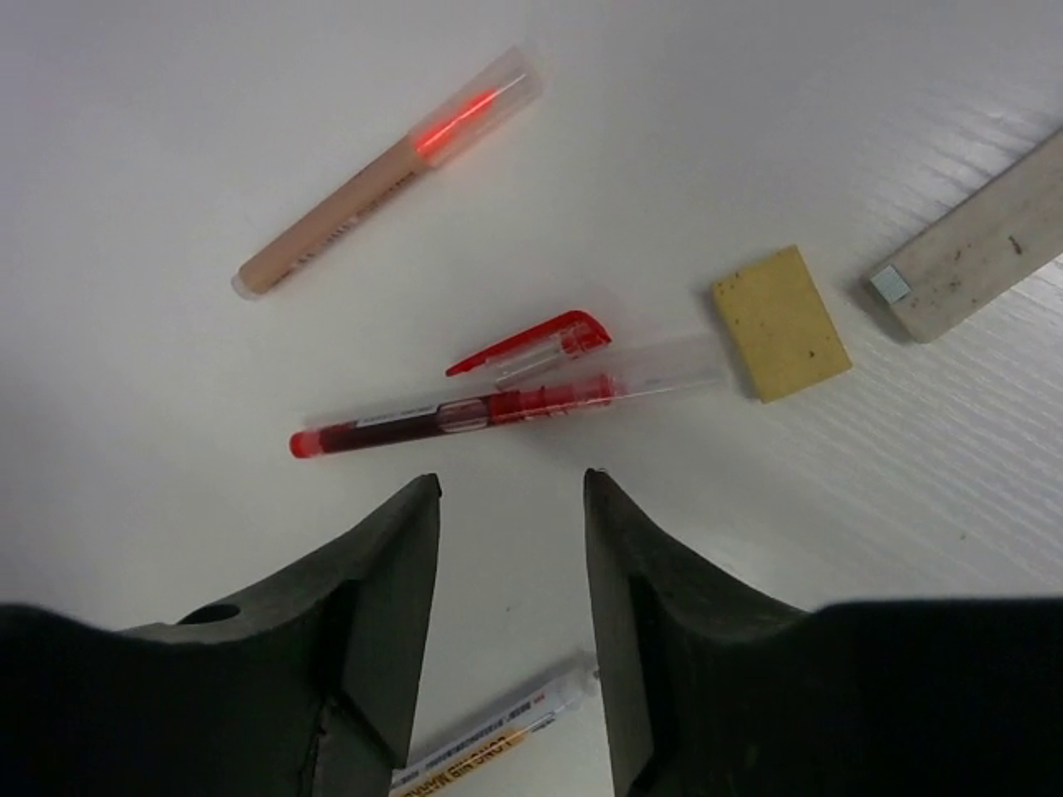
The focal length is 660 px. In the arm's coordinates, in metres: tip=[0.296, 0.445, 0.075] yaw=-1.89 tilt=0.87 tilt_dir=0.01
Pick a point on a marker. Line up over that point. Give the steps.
Marker: at (507, 83)
Where the gripper would land: (569, 461)
Gap right in the image ≈ -0.013 m
Gap up in the image ≈ 0.104 m
Image right, in the arm's axes = (cos(yaw), sin(yaw)) = (cos(-1.89), sin(-1.89)) = (-0.314, -0.949)
Image up, in the arm's axes = (-sin(yaw), cos(yaw)) = (0.949, -0.314)
Move = gap right * image right + gap up * image up = -0.013 * (-0.314, -0.949) + 0.104 * (0.949, -0.314) = (0.103, -0.020) m
Target = tip + move = (0.296, 0.445) + (0.103, -0.020) = (0.399, 0.425) m
Length of the move = sqrt(0.103^2 + (-0.020)^2) = 0.105 m
Lined up before the move (within 0.02 m)? 0.105 >= 0.02, so no
